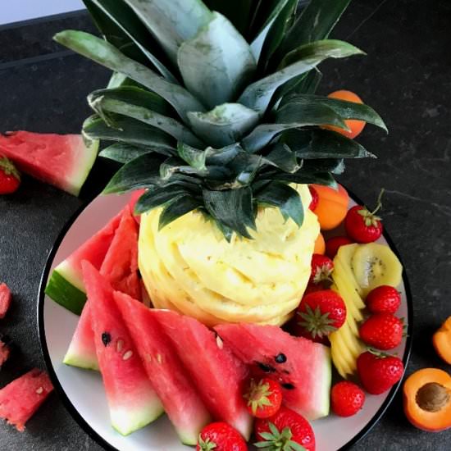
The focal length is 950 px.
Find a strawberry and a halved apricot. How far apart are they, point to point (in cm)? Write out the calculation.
Strawberry: at (364, 223), depth ≈ 72.6 cm
Halved apricot: at (330, 206), depth ≈ 73.7 cm
Gap across the image ≈ 2.8 cm
Depth gap = 73.7 - 72.6 = 1.1 cm
Straight-line distance = √(gap across the image² + depth gap²) = √(2.8² + 1.1²) = 3.0 cm
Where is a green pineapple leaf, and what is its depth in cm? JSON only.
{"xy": [129, 69], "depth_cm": 53.7}
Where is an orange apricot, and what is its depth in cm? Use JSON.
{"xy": [349, 122], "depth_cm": 79.3}
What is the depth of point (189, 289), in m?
0.65
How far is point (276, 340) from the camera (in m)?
0.66
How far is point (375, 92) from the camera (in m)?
0.89
